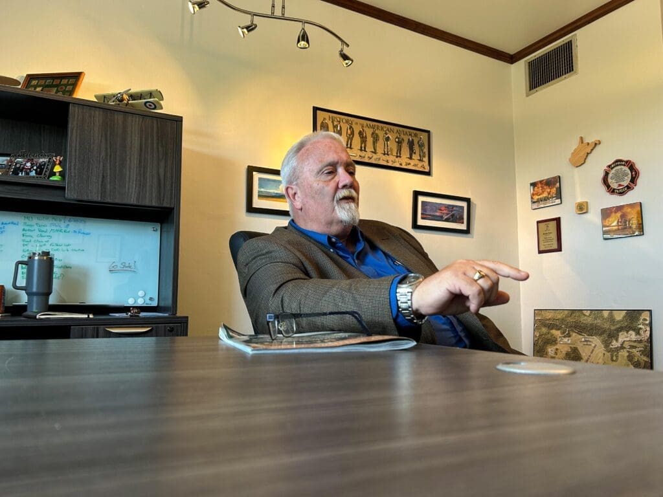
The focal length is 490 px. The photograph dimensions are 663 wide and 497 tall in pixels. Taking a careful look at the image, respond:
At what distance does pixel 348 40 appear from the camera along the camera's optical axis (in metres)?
3.28

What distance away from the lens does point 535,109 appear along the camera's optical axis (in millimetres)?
3799

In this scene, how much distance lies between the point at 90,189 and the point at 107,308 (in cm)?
65

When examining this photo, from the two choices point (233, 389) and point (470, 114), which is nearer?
point (233, 389)

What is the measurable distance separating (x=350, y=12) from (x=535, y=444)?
3.52 metres

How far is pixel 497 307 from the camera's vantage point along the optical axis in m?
3.59

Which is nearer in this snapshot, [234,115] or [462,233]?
[234,115]

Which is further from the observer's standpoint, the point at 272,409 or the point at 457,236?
the point at 457,236

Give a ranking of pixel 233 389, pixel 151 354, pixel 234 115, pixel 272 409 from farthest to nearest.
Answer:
pixel 234 115, pixel 151 354, pixel 233 389, pixel 272 409

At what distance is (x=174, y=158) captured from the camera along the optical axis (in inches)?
89.0

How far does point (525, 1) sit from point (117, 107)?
272 centimetres

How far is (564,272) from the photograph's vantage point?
3463 millimetres

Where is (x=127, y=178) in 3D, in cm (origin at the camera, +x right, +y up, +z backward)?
(-90, 31, -215)

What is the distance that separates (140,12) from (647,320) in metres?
3.42

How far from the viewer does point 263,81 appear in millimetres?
2973

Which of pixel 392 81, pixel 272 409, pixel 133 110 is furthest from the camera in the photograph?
pixel 392 81

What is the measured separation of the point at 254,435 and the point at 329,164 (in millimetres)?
1758

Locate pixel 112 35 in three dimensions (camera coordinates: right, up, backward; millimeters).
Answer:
(-1160, 1129, -2586)

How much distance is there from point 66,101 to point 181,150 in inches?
20.0

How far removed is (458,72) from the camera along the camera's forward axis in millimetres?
3766

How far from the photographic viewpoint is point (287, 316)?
89 centimetres

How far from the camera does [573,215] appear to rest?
3422 mm

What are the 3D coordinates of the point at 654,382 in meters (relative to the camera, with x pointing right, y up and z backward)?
(0.29, -0.12, -0.44)
